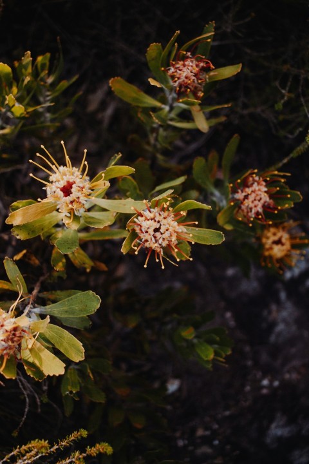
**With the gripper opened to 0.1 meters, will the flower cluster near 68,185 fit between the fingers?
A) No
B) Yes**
B

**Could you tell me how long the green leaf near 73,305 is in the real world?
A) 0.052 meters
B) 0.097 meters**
A

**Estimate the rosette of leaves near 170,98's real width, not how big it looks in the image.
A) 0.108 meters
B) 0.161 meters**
A

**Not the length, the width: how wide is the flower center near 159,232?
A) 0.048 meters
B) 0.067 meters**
A

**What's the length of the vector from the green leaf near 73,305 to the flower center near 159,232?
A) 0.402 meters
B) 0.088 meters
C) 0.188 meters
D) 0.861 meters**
B

